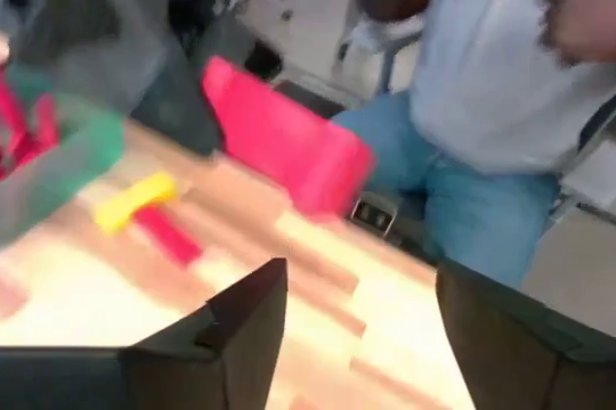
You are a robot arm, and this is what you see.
Which direction should the yellow block at pixel column 154, row 191 be pushed, away from the camera or toward the camera, so it ends up the same distance from the lens as the red block at pixel column 308, row 154?
toward the camera
Were this image turned on its side counterclockwise, would the red block at pixel column 308, row 154 be shown below or above the yellow block at pixel column 154, row 191?
above
If this photo were rotated 180 degrees, would the yellow block at pixel column 154, row 191 end up to the right or left of the red block at pixel column 308, row 154?
right
Suppose someone insists the yellow block at pixel column 154, row 191 is not farther from the camera than the red block at pixel column 308, row 154. Are they right or wrong?
wrong
